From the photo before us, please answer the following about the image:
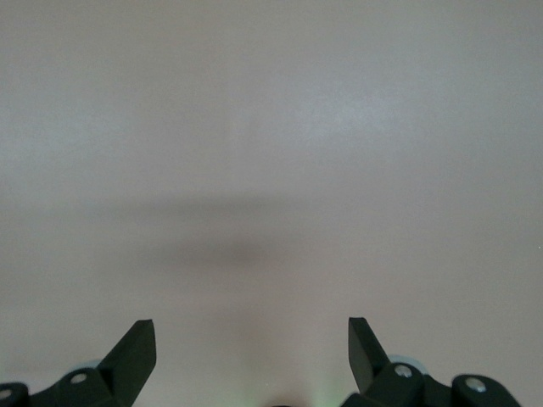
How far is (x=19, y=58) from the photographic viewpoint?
60.4 centimetres

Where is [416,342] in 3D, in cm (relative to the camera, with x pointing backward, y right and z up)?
(-65.1, 28.5, -27.6)

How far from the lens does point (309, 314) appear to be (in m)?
0.655

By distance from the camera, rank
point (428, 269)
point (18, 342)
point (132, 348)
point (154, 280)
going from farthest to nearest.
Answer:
1. point (18, 342)
2. point (154, 280)
3. point (428, 269)
4. point (132, 348)

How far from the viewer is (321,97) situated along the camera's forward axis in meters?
0.581

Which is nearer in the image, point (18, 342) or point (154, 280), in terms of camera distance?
point (154, 280)

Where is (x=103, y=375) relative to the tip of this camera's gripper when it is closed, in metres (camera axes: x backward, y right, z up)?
(0.049, -0.049, 0.000)

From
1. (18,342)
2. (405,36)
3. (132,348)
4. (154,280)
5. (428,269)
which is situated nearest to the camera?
(132,348)

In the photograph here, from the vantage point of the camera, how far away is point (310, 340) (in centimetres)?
66.5

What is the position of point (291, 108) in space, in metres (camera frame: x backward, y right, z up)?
(-0.588, 0.032, 0.173)

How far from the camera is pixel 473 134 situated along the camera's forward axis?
575 mm

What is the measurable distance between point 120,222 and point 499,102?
730mm

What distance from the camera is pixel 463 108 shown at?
0.569 meters

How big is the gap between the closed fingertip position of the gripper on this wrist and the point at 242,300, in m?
0.516

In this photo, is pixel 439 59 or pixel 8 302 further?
pixel 8 302

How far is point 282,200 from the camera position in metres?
0.619

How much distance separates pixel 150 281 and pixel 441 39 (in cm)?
69.9

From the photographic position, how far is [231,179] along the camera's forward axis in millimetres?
618

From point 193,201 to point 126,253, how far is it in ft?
0.580

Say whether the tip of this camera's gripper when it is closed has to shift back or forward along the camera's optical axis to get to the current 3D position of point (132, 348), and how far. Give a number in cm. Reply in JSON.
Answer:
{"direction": "back", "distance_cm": 3.8}

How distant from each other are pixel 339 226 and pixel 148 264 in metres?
0.386

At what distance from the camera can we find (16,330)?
0.706m

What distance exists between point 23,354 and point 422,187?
904 millimetres

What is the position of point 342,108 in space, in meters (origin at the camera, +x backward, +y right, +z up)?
(-0.582, 0.122, 0.171)

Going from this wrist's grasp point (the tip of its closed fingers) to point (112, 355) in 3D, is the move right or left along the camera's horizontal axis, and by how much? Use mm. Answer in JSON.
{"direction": "left", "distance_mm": 47}

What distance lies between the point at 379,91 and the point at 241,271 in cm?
42.2
